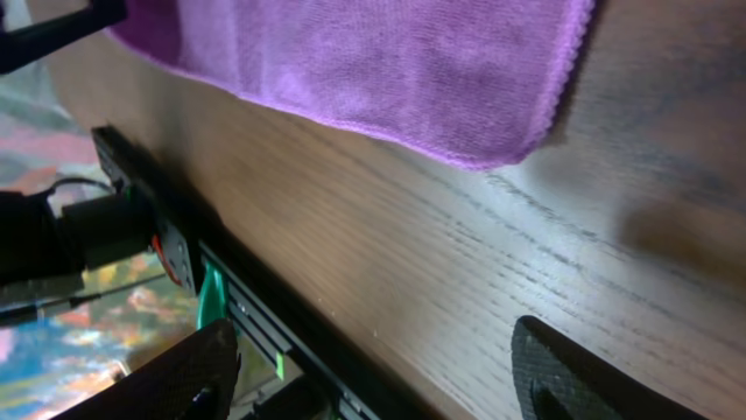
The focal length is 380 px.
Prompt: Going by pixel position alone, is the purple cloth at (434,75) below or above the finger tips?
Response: Above.

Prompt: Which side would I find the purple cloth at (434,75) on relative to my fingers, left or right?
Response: Right.

